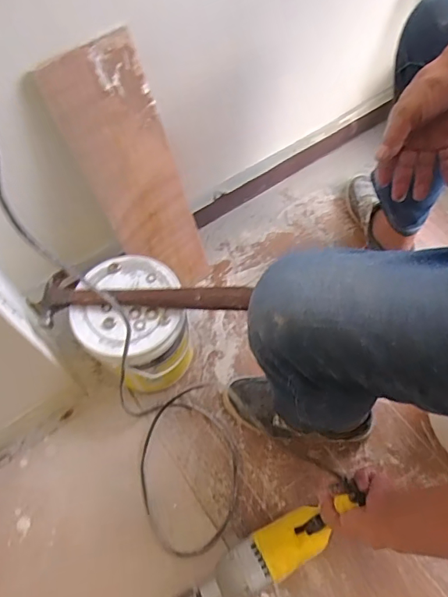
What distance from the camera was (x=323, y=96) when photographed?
100.4cm

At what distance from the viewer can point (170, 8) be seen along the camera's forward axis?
0.617m

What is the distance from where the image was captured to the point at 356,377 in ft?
1.331

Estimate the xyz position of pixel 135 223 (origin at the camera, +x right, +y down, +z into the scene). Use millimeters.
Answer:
(-149, -127, 793)

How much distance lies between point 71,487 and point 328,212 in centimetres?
77.2

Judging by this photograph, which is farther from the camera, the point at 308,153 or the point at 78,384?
the point at 308,153

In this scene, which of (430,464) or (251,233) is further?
(251,233)

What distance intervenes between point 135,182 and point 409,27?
0.461 m

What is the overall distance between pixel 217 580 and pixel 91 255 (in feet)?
1.947

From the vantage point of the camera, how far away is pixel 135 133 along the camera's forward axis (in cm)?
70.4

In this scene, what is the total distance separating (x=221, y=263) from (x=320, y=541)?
56.1 centimetres

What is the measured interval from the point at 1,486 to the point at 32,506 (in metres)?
0.065

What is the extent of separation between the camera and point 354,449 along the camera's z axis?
804 mm

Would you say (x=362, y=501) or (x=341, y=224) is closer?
(x=362, y=501)

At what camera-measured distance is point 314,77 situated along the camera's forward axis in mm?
956

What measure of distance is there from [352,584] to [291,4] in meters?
0.959

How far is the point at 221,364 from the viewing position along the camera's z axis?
34.95 inches

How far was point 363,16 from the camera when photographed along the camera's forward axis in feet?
2.953

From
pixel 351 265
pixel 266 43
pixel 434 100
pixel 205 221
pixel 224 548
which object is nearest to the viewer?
pixel 351 265

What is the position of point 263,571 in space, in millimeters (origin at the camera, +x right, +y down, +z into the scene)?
(57, 387, 646)

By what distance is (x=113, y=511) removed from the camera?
30.48 inches

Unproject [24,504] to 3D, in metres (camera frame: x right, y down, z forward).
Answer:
(-0.332, 0.343, 0.784)

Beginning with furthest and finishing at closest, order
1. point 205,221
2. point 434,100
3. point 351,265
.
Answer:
1. point 205,221
2. point 434,100
3. point 351,265
